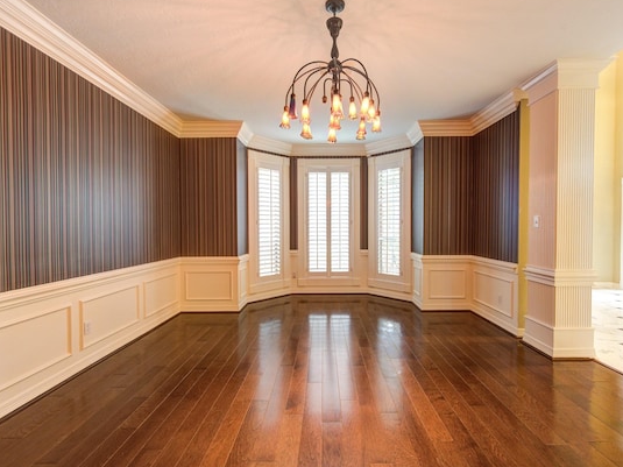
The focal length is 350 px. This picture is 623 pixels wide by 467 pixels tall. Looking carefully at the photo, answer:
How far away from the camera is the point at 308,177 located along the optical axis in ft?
21.0

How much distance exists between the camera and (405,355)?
3.40 m

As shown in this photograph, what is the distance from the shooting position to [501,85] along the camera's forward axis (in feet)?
12.1

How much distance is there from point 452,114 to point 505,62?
1.52 metres

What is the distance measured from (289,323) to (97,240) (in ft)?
7.83

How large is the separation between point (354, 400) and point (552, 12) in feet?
10.1

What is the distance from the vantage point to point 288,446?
202cm

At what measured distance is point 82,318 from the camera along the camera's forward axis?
124 inches

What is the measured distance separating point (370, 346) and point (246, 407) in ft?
5.28

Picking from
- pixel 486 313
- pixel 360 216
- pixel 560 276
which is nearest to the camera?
pixel 560 276

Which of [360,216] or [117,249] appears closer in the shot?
[117,249]

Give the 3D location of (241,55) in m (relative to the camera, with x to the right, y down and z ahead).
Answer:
(-0.60, -1.55, 3.05)

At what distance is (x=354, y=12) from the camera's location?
240 cm

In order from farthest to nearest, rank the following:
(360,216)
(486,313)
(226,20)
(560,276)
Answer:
(360,216), (486,313), (560,276), (226,20)

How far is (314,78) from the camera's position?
3.57 metres

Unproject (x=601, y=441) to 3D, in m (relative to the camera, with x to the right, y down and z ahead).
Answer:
(1.69, 1.22, 2.01)

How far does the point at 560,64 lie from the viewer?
3.15 meters

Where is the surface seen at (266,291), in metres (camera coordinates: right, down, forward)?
(-0.77, 0.99, 6.00)

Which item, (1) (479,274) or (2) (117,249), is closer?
(2) (117,249)

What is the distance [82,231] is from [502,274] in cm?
454

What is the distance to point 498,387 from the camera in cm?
272

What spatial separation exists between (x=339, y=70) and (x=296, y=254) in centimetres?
442

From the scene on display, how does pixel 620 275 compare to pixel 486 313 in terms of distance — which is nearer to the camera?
pixel 486 313
